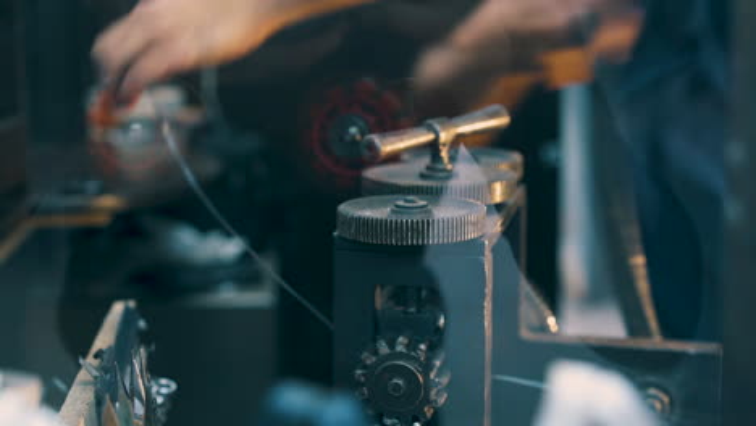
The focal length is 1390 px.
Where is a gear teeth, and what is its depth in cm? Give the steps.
Position in the image: (411, 225)
Edge pixels: (336, 221), (485, 220)
Size in pixels = sqrt((485 - 336)^2 + (221 - 220)^2) = 149 px
Actual size: about 6.0 cm
Distance = focal length * actual size / size in pixels = 1390 * 6.0 / 149 = 56.0 cm
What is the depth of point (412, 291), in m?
0.586
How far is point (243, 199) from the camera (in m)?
0.870
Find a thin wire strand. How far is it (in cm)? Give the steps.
Position in the image: (226, 225)
Edge pixels: (152, 102), (331, 331)
Size in pixels = sqrt((331 - 152)^2 + (331 - 102)^2) = 291 px
Actual size: about 15.9 cm
Distance = focal length * actual size / size in pixels = 1390 * 15.9 / 291 = 75.9 cm
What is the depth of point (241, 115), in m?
0.871
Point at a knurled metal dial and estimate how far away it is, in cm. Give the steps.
Position in the image: (441, 187)
Edge pixels: (362, 178), (516, 186)
Size in pixels = sqrt((516 - 362)^2 + (186 - 178)^2) = 154 px
Actual size: about 6.9 cm
Distance = focal length * actual size / size in pixels = 1390 * 6.9 / 154 = 62.3 cm
